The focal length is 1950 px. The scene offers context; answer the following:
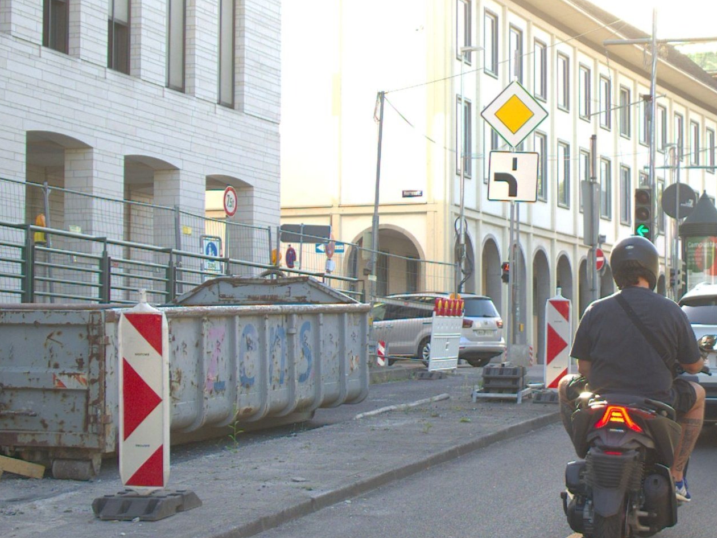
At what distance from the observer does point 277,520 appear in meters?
11.4

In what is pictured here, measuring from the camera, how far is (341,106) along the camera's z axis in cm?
5459

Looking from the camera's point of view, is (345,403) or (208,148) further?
(208,148)

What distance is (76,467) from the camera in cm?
1469

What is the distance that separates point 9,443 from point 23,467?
12.1 inches

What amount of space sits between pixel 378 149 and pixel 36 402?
130 feet

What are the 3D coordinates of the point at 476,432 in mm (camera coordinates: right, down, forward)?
(1072, 1474, 17729)

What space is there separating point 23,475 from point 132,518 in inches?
157

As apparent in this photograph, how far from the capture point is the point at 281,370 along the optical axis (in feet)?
58.7

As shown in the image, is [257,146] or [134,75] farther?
[257,146]

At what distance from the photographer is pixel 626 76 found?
229 feet

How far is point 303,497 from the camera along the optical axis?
40.7 feet

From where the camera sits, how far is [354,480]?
1330 cm

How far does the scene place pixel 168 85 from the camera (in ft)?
119

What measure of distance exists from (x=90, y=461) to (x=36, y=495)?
912 mm

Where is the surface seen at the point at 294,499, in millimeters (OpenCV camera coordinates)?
(-401, 1436, 12225)

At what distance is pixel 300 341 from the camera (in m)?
18.4

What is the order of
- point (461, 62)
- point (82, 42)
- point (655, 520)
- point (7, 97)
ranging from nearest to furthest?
point (655, 520) < point (7, 97) < point (82, 42) < point (461, 62)

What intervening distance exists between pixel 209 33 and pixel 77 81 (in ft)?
19.2

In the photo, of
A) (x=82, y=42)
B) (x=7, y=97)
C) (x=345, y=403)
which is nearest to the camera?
(x=345, y=403)

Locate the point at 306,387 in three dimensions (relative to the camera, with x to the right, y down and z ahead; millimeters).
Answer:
(-495, 1123, 18506)

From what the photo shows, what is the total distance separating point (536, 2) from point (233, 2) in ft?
73.8
